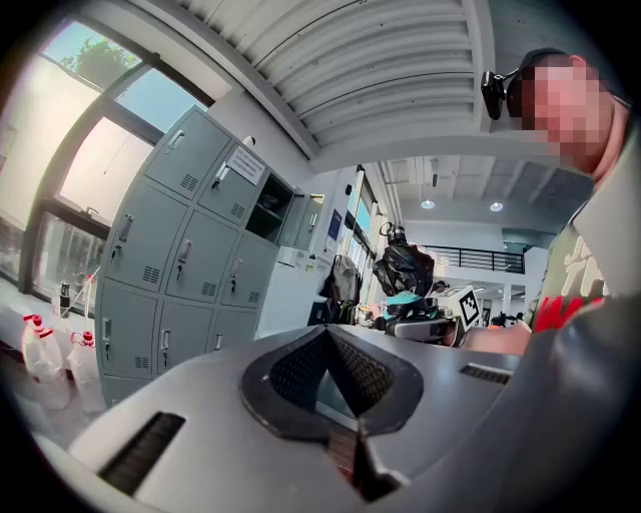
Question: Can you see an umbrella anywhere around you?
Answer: No, there is no umbrella in view.

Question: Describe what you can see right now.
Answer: I see a high-ceilinged indoor space with a bank of grey-green metal lockers by large windows, white plastic jugs on the left, a person in dark eyewear on the right, and dark gripper parts in the foreground.

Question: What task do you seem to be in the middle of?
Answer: No particular task is clear, as nothing is plainly being held or worked on.

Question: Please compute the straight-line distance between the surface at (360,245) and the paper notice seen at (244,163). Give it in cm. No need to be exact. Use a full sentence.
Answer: The straight-line distance between the surface at (360,245) and the paper notice seen at (244,163) is 392 centimetres.

